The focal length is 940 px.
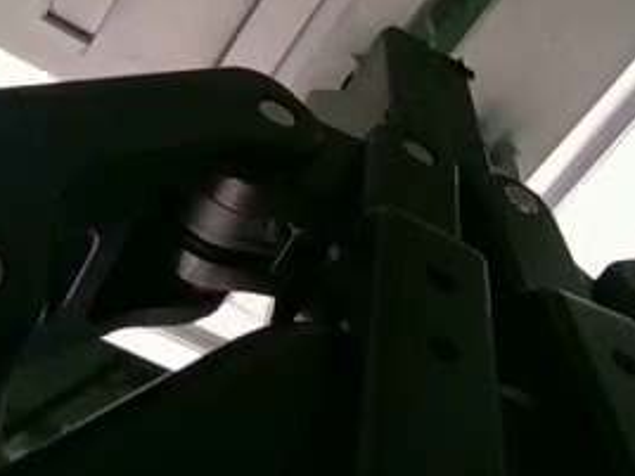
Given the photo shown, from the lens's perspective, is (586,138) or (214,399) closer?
(214,399)

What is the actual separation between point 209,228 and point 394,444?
0.154 feet

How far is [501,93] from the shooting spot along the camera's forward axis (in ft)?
0.798

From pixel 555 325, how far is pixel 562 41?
0.150 m

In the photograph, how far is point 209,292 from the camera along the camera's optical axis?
114mm

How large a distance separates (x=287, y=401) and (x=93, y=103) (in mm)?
41

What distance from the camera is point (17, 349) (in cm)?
7.5

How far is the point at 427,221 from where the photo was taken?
0.115m

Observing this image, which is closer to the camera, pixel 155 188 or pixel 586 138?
pixel 155 188

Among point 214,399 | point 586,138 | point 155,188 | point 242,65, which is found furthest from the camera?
point 586,138

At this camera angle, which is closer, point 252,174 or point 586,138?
point 252,174

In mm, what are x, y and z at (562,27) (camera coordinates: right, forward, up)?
(62, 231, 53)

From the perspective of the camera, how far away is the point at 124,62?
0.243m

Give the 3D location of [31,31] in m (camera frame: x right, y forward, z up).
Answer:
(-0.073, 0.239, 0.053)

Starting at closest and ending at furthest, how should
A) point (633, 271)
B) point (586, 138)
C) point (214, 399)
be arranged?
point (214, 399) → point (633, 271) → point (586, 138)

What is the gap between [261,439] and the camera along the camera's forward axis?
0.257ft

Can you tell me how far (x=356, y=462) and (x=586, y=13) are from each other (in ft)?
0.607

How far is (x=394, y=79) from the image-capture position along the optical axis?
0.492 feet

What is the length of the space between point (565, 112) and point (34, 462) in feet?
0.667

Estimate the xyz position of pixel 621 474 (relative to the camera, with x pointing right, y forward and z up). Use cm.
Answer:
(2.6, 8.2, -2.0)

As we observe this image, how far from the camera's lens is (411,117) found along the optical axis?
14.3cm

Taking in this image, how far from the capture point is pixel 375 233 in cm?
9.9

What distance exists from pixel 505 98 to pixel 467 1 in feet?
0.126
